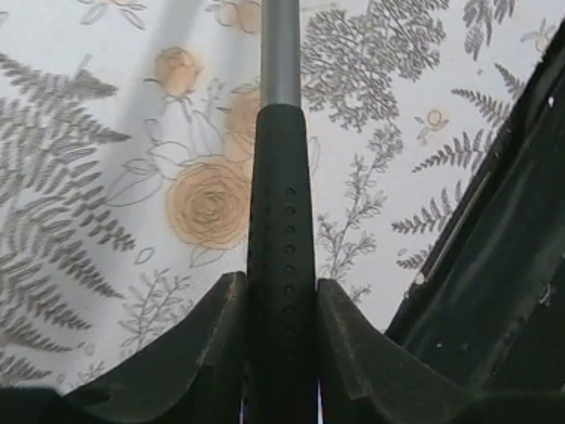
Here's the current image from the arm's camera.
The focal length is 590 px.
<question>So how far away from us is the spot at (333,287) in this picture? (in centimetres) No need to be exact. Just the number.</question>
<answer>13</answer>
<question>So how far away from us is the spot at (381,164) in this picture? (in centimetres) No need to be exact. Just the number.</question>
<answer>28</answer>
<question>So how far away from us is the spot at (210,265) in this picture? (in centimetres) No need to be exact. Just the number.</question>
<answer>26</answer>
